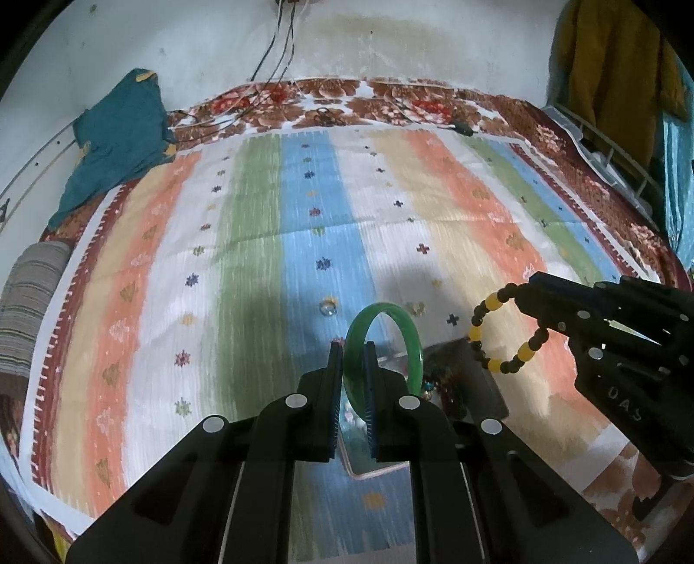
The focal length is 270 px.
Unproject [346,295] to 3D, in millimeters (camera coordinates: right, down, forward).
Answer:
(-7, 11, 327)

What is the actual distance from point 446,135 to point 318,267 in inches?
23.39

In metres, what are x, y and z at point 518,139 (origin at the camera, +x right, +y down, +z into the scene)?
(0.613, -0.540, 0.726)

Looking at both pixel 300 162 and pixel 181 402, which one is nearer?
pixel 181 402

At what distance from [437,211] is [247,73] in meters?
0.832

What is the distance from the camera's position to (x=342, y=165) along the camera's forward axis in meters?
0.504

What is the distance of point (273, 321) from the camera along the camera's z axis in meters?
0.300

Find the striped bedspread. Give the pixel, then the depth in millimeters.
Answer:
(260, 224), 395 millimeters

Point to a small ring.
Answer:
[328, 307]

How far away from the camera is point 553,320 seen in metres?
0.106

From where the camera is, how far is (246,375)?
0.256 meters

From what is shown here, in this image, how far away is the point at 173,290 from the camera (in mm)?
313

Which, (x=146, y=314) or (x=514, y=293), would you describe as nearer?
(x=514, y=293)

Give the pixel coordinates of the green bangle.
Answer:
(383,342)

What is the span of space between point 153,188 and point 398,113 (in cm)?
71.4

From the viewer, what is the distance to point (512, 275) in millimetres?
361

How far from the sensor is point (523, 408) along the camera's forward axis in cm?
23.5

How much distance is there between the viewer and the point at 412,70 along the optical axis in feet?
2.429

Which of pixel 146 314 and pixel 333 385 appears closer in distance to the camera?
pixel 333 385

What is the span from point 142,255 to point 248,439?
442 millimetres
